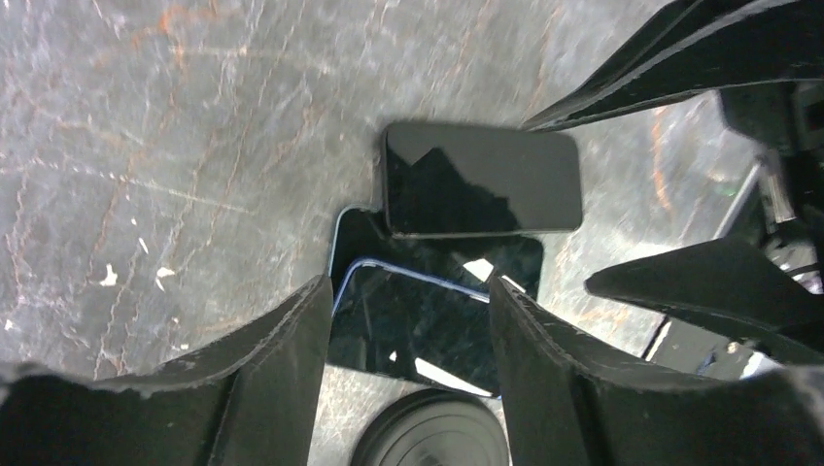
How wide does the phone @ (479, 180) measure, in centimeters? 7.2
